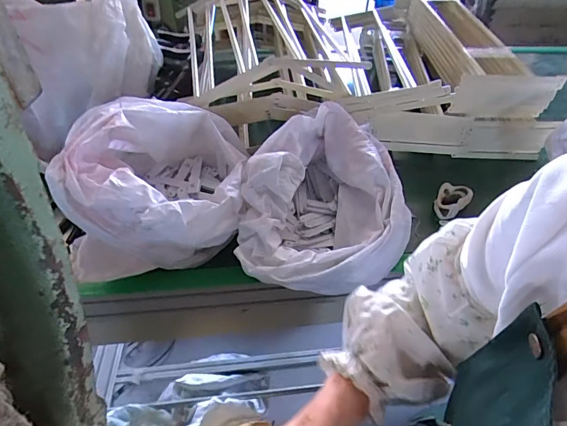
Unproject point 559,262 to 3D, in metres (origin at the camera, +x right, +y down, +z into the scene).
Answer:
(0.139, 0.025, 0.192)

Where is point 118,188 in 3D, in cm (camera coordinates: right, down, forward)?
(-24.6, -3.7, 63.5)

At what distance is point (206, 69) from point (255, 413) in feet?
3.325

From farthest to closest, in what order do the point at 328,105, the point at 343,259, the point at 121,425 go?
the point at 121,425
the point at 328,105
the point at 343,259

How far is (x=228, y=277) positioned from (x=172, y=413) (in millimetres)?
754

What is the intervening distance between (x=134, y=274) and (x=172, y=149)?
256 millimetres

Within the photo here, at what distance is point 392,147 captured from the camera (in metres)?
1.014

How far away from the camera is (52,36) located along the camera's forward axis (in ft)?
3.091

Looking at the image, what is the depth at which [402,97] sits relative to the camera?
87.8cm

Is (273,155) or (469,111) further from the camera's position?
(469,111)

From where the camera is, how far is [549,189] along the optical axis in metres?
0.202

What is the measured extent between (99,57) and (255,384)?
1.043 meters

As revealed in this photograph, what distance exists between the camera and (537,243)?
0.660 feet

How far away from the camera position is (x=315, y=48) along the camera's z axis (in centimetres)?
161.4

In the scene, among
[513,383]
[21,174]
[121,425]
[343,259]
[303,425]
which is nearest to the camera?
[21,174]

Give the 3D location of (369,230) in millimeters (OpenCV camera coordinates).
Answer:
(158, 31, 724)

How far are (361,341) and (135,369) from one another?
1199 mm

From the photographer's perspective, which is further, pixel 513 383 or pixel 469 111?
pixel 469 111

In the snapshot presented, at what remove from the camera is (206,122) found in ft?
2.713

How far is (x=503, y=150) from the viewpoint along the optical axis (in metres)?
0.988

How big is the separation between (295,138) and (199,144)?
0.198 meters

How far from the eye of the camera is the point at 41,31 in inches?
36.67

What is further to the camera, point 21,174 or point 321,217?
point 321,217
